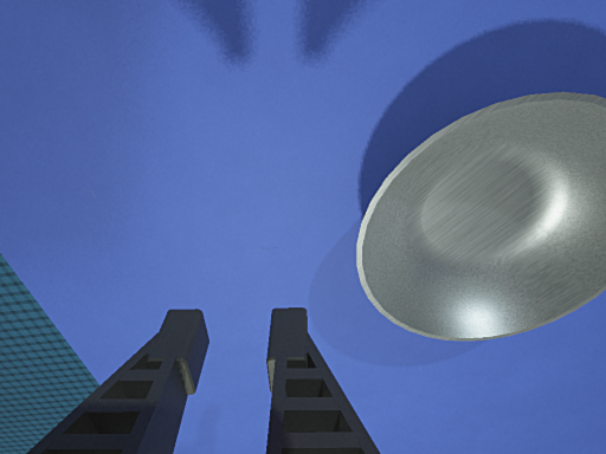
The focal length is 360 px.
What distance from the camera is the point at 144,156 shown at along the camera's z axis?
199mm

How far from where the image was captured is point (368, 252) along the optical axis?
20.1 cm

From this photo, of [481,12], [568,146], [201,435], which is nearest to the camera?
[481,12]

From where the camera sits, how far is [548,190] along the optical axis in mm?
209

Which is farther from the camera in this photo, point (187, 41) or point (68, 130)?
point (68, 130)

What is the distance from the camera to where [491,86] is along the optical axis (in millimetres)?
181

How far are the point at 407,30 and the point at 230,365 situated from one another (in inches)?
10.62

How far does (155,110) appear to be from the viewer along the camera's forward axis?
0.185 metres

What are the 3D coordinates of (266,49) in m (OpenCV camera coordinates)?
(-0.017, -0.083, 0.170)

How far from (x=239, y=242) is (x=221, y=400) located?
0.180 m

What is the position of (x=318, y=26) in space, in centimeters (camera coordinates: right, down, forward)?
(0.7, -9.1, 16.5)

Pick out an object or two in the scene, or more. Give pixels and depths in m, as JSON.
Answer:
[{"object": "bowl", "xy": [492, 221], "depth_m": 0.221}]

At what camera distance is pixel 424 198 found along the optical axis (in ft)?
0.692

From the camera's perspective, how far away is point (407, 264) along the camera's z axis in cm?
23.0

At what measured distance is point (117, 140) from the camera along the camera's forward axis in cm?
19.3

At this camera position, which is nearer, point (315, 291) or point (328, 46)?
point (328, 46)

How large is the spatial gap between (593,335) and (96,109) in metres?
0.379

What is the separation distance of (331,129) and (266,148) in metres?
0.036
